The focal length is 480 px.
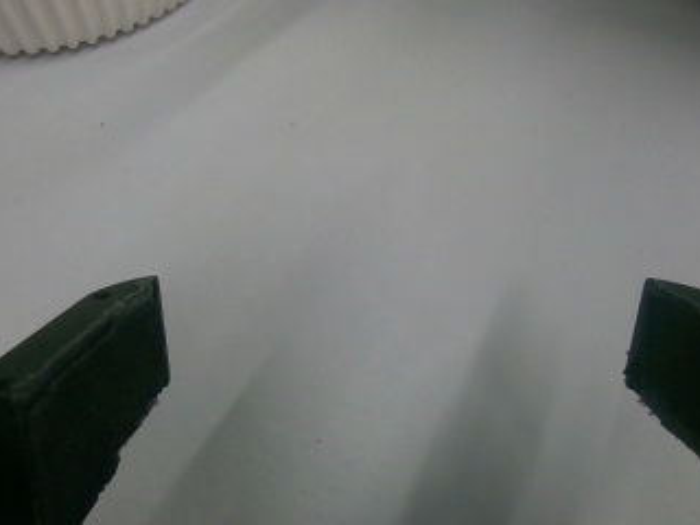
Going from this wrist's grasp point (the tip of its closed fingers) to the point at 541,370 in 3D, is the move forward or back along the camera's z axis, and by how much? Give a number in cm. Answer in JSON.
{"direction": "forward", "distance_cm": 1.9}

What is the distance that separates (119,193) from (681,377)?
155 mm

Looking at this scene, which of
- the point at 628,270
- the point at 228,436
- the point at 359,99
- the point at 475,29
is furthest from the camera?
the point at 475,29

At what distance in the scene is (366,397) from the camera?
0.124 meters

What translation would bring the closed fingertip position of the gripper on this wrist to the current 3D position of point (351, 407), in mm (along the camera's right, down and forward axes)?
(-10, 30, 9)

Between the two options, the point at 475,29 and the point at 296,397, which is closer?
the point at 296,397

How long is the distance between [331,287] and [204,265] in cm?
3.8

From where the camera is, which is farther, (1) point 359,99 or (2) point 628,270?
(1) point 359,99

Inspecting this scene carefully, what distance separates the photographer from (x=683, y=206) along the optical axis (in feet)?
0.567

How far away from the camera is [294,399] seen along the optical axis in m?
0.122

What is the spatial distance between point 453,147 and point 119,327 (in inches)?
5.56

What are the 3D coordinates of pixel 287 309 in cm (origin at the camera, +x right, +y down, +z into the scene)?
(-1.8, 1.3, 13.6)

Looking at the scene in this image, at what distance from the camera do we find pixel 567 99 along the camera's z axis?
0.202 m

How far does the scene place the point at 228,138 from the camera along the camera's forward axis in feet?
0.561

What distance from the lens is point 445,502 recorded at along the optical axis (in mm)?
112

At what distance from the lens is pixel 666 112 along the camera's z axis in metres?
0.203

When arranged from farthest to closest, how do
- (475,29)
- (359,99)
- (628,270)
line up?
(475,29)
(359,99)
(628,270)

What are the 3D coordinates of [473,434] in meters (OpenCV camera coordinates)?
(0.032, 0.044, 0.121)

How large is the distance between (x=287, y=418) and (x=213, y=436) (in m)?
0.018

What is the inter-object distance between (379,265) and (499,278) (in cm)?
3.8

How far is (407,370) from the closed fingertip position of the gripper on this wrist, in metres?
0.028

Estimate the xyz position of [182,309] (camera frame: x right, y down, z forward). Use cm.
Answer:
(-4.7, 1.3, 13.3)

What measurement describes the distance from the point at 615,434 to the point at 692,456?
0.066ft

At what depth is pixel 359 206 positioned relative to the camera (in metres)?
0.159

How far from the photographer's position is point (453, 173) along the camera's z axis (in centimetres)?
17.2

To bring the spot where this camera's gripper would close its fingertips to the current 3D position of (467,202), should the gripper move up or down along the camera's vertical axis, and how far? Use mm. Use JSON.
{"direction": "up", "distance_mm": 28}

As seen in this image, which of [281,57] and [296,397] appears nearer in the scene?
[296,397]
